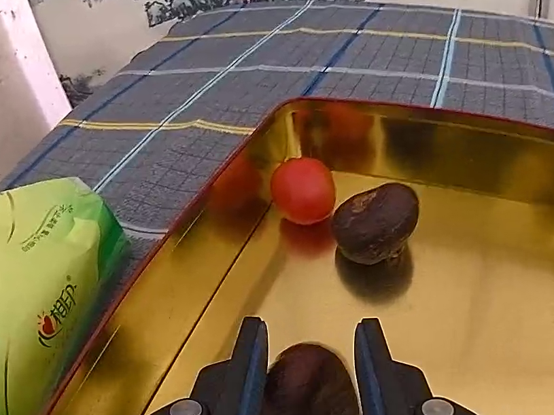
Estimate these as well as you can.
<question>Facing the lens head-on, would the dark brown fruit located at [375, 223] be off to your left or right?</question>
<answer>Left</answer>
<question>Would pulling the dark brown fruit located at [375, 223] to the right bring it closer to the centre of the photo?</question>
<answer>No</answer>
